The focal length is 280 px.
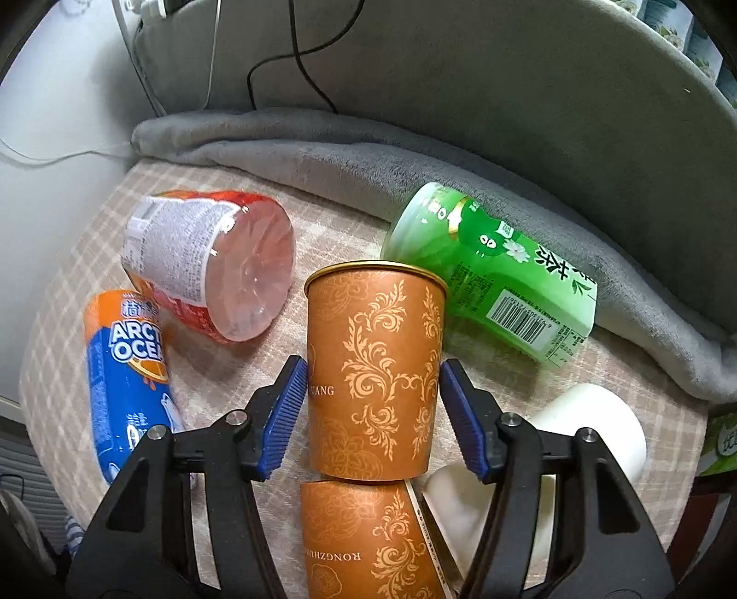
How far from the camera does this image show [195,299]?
10.7 cm

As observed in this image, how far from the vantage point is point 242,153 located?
0.751 feet

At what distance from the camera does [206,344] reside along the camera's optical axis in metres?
0.171

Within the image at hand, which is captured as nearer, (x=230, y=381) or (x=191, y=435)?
(x=191, y=435)

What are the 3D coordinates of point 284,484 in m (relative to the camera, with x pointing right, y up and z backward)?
(-0.049, -0.111, -0.130)

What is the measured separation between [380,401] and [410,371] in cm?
1.5

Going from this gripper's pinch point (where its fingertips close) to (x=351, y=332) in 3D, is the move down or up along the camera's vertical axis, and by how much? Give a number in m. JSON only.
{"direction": "up", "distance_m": 0.022}

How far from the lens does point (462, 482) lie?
0.093 m

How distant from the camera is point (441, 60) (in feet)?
0.425

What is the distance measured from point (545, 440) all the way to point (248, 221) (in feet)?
0.476

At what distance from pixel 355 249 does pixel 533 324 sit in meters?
0.127

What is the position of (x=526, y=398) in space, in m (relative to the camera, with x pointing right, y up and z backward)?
(0.097, -0.066, -0.149)

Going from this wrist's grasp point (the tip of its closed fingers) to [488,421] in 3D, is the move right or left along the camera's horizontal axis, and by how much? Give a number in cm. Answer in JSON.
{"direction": "right", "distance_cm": 3.5}

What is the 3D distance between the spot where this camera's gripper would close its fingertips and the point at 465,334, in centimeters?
7.1

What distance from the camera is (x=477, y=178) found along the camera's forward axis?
0.537ft

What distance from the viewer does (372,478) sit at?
0.289 feet

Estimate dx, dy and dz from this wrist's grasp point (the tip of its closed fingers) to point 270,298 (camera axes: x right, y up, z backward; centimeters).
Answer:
(-5.9, 3.3, -2.7)

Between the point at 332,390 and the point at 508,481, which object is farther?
the point at 332,390

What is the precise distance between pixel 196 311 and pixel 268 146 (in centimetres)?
17.0

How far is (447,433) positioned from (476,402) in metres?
0.073

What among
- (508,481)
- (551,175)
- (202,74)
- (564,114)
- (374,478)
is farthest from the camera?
(202,74)

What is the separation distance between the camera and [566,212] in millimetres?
159

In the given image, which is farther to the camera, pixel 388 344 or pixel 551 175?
pixel 551 175

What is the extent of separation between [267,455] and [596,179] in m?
0.231

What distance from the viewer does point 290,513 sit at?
12.2 centimetres

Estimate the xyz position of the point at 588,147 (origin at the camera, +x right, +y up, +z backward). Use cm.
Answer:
(13.8, 9.1, -12.3)

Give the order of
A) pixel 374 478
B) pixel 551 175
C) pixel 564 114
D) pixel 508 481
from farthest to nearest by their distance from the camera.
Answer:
1. pixel 551 175
2. pixel 564 114
3. pixel 374 478
4. pixel 508 481
